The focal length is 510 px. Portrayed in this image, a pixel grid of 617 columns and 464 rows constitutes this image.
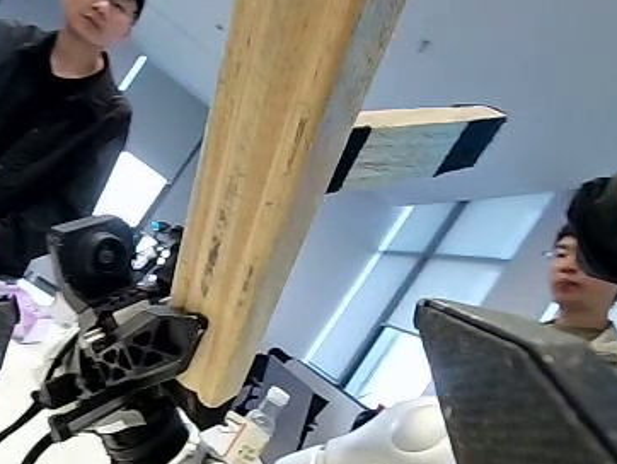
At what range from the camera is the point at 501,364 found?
0.076 m

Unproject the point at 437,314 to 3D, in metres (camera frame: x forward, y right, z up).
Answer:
(0.094, 0.022, -0.015)

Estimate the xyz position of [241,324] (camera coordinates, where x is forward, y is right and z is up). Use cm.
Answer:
(26.4, -3.5, -4.9)

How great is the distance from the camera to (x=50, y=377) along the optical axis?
0.301m

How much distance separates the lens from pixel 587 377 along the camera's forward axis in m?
0.070

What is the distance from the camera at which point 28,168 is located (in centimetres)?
107.8

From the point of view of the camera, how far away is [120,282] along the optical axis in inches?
13.77

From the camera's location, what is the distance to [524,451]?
72mm

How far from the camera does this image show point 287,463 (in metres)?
0.410

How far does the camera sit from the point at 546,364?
70mm

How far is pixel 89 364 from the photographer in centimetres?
29.3

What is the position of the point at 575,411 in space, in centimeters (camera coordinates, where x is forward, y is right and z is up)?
(6.6, 3.2, -2.2)
